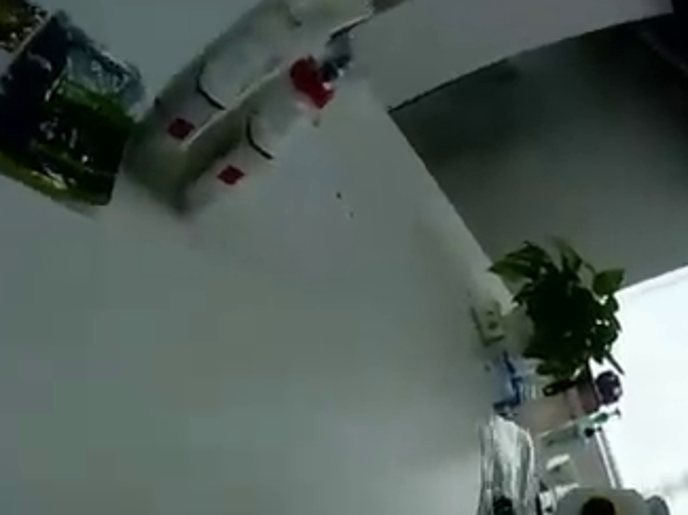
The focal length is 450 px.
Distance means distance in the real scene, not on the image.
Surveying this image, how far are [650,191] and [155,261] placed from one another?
2862 mm

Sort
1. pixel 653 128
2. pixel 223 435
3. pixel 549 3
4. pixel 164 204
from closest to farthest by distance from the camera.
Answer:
pixel 223 435
pixel 164 204
pixel 549 3
pixel 653 128

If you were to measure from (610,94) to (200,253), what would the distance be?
3.406 metres

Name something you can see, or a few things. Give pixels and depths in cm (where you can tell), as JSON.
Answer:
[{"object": "potted plant", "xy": [562, 308], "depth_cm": 93.6}, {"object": "smaller packet", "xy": [3, 15]}, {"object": "dark green sachet", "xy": [53, 109]}, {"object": "white table", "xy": [142, 473], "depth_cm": 19.8}]

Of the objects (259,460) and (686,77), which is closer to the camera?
(259,460)

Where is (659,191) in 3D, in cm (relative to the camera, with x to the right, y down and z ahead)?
(187.9, -52.6, 227.7)

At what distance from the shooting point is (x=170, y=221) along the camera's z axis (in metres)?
0.312

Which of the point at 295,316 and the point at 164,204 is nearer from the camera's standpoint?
the point at 164,204

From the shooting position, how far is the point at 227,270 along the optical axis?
1.131 feet

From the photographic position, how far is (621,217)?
233.6 centimetres

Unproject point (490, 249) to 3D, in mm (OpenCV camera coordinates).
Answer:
(898, -66, 2695)

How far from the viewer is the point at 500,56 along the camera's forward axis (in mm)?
2574

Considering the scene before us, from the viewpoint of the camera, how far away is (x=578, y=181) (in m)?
2.587

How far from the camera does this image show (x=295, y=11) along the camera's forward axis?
0.265m

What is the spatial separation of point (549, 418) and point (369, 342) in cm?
55.5

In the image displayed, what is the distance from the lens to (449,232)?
120.0cm

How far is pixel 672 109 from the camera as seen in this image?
2.486m

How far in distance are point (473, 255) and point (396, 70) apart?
174.7cm
